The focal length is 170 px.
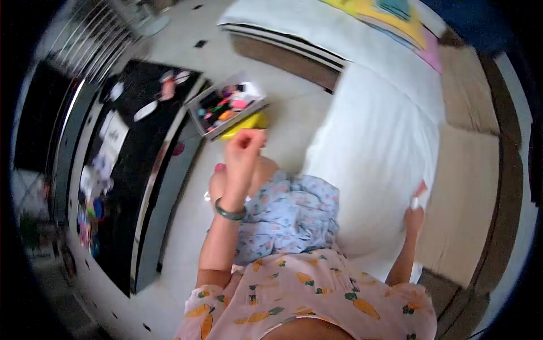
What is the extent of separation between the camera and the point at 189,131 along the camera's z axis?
0.773 m

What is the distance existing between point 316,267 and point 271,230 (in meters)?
0.173

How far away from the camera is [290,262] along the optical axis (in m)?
0.389

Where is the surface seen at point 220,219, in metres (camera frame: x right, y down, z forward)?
(-0.109, 0.108, 0.312)

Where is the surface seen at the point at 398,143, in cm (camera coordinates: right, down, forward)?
(47.5, -7.8, 55.7)

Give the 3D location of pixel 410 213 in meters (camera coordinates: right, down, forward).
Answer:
(0.502, 0.187, 0.493)

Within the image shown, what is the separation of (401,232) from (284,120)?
853mm

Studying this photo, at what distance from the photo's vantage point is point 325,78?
92.1cm

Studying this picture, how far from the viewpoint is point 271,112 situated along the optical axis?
102.9 cm

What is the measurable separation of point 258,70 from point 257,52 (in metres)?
0.122

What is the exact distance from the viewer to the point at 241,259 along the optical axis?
44.0cm

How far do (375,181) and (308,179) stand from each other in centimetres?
24.0

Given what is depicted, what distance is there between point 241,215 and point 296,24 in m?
0.830

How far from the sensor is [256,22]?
26.70 inches

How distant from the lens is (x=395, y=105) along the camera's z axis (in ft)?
1.894

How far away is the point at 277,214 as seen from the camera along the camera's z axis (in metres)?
0.456

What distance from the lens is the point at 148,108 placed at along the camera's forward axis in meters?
0.588
